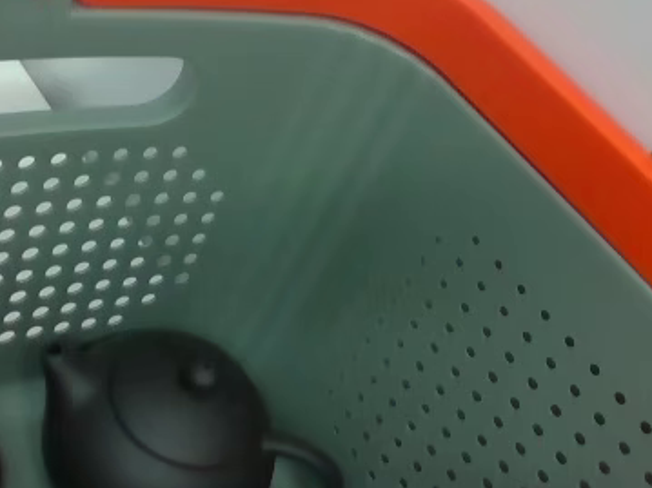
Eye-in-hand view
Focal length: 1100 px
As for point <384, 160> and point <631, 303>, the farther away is point <384, 160>.
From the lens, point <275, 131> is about 355 mm away.
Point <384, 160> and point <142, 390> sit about 109 mm from each other.
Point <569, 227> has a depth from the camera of 315 mm.
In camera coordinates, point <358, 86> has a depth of 347 mm.
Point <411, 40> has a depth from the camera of 337 mm.
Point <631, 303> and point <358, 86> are 106 mm apart.
